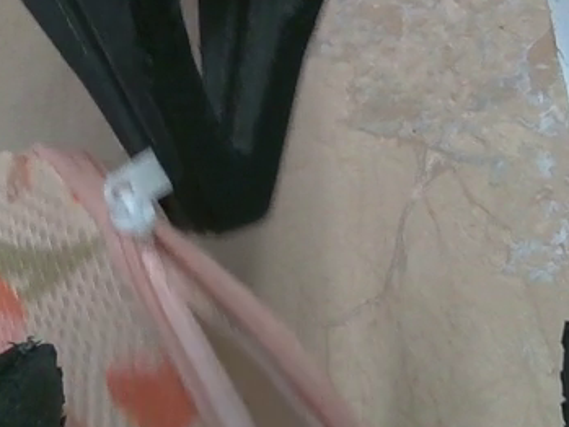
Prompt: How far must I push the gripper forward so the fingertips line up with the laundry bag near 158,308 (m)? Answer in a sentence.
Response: Moving straight along its axis, the tool tip reaches the level of the laundry bag near 158,308 after 0.016 m.

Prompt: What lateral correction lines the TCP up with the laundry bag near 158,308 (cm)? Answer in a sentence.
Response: The left/right gap between the gripper fingers and the laundry bag near 158,308 measures 2.6 cm left.

